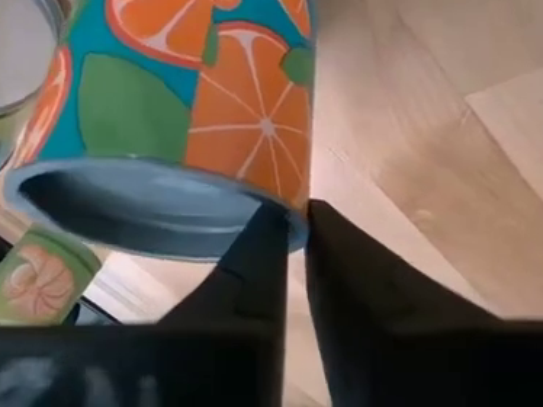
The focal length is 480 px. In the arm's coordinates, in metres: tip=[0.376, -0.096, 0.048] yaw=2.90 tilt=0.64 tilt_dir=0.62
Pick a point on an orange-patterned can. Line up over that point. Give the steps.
Orange-patterned can: at (185, 73)
Spot straight below the gripper: (372, 89)
Gap right in the image ~ -0.023 m
Gap up in the image ~ 0.041 m
Image right, in the arm's axes = (cos(yaw), sin(yaw)) = (cos(2.90), sin(2.90)) = (-0.971, 0.239)
Image up, in the arm's axes = (-sin(yaw), cos(yaw)) = (-0.239, -0.971)
Move = gap right * image right + gap up * image up = -0.023 * (-0.971, 0.239) + 0.041 * (-0.239, -0.971) = (0.013, -0.045) m
New position = tip + move = (0.376, -0.096) + (0.013, -0.045) = (0.389, -0.141) m
Distance to move = sqrt(0.013**2 + (-0.045)**2) = 0.047 m
Lined up already (within 0.02 m)? 0.047 >= 0.02, so no
